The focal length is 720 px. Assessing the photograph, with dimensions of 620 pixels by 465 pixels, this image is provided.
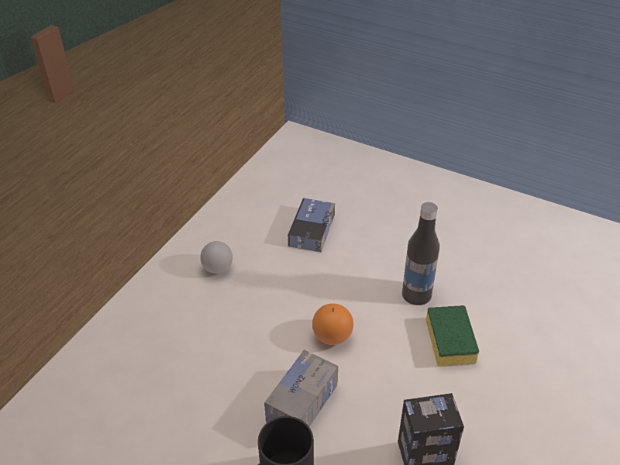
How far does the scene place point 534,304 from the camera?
1420mm

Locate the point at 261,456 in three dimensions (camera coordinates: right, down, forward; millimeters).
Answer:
(-72, 335, 1072)

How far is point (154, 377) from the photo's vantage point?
4.253 feet

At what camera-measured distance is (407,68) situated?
5.300 ft

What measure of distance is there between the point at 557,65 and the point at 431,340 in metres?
0.609

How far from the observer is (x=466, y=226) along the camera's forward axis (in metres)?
1.586

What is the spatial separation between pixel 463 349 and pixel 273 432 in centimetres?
38.7

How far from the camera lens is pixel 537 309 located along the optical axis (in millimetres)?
1410

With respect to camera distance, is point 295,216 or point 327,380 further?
point 295,216

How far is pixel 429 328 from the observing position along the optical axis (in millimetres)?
1357

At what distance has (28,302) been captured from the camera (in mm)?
2506

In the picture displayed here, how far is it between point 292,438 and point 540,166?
0.852 m

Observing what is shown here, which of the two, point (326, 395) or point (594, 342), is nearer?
point (326, 395)

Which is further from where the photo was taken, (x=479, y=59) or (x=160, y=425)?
(x=479, y=59)

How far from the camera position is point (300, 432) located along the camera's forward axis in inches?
44.51

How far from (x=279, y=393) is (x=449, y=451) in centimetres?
29.1

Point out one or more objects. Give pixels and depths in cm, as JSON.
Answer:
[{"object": "bottle", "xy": [421, 258], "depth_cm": 133.0}, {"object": "box", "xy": [303, 389], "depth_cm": 120.6}, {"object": "ball", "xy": [216, 257], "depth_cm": 143.9}]

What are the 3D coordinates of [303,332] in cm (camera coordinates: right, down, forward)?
(-1.3, 19.1, 137.1)
